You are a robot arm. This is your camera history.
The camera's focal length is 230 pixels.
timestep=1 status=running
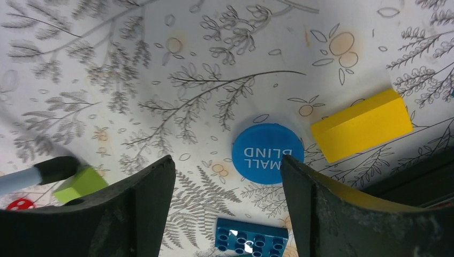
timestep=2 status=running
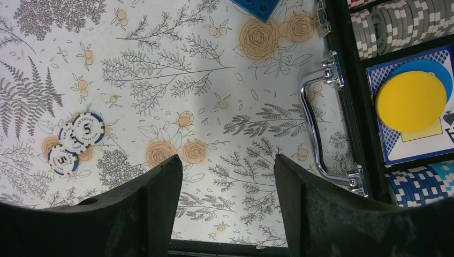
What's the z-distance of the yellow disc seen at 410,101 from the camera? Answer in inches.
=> 7.4 in
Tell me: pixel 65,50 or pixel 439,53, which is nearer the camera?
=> Pixel 439,53
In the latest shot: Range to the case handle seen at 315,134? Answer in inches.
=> 9.3 in
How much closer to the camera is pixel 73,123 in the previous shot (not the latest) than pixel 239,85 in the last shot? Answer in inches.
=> 2.8 in
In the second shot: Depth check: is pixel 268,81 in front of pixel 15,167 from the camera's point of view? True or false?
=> True
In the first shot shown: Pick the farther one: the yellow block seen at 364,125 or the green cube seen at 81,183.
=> The green cube
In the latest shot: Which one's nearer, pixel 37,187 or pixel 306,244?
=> Pixel 306,244
